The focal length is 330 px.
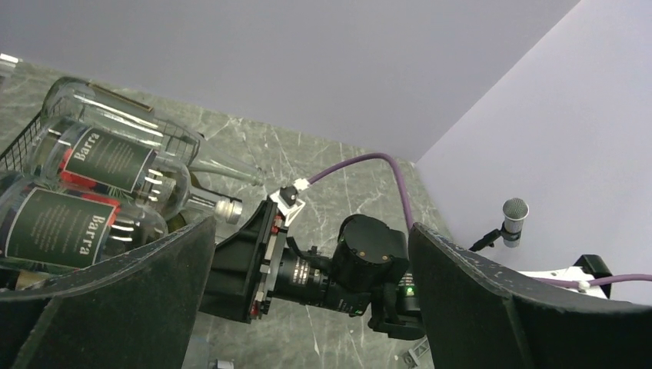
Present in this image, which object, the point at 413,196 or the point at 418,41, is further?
the point at 413,196

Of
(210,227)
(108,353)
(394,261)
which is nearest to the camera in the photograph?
(108,353)

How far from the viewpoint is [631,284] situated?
28.45 inches

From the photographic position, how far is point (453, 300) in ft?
0.319

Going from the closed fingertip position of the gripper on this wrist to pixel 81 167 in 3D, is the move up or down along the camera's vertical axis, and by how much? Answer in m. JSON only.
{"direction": "up", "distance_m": 0.039}

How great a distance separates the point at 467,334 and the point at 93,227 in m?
0.347

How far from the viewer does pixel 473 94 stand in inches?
41.67

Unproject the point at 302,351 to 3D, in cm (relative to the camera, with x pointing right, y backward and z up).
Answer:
(-3.8, -55.4, -27.7)

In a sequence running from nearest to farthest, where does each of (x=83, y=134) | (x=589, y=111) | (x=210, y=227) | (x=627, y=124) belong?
(x=210, y=227) < (x=83, y=134) < (x=627, y=124) < (x=589, y=111)

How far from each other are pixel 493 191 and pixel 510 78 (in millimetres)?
351

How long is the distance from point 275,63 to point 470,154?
691mm

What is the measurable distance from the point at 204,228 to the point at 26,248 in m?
0.275

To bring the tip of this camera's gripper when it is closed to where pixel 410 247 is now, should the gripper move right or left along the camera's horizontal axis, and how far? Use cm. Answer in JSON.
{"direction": "right", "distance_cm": 4.4}

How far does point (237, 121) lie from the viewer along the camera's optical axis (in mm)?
859

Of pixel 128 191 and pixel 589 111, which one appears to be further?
pixel 589 111

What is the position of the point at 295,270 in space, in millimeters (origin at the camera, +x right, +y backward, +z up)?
(-31, -350, -89)

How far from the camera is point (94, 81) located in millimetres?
698

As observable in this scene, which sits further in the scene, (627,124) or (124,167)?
(627,124)

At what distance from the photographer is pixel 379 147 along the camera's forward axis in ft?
3.735

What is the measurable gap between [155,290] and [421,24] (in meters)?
0.889

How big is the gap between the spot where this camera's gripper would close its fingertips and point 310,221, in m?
0.619

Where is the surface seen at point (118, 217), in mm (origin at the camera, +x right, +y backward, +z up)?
(-209, -333, -32)

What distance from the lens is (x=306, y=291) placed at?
353 mm

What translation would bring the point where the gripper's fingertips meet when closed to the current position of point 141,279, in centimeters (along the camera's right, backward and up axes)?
(-4.3, 6.1, -0.8)

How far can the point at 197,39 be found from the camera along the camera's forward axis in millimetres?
700

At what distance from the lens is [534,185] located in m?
0.913

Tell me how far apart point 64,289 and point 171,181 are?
1.234 ft
